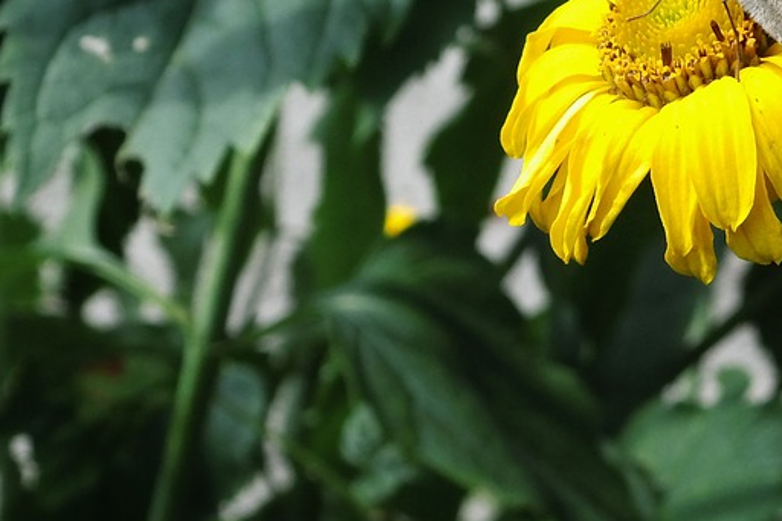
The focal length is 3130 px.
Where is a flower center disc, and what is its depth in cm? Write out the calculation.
Position in the image: (674, 37)
Edges: (602, 52), (753, 22)
Apparent size = sqrt((753 - 602)^2 + (52 - 22)^2) = 154 px
True size ≈ 1.4 cm
Depth = focal length * true size / apparent size = 3130 * 1.4 / 154 = 28.5 cm
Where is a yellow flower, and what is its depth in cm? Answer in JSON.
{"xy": [672, 113], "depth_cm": 26.4}
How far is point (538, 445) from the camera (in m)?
0.409
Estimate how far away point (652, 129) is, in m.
0.264
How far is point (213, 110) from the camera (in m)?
0.364
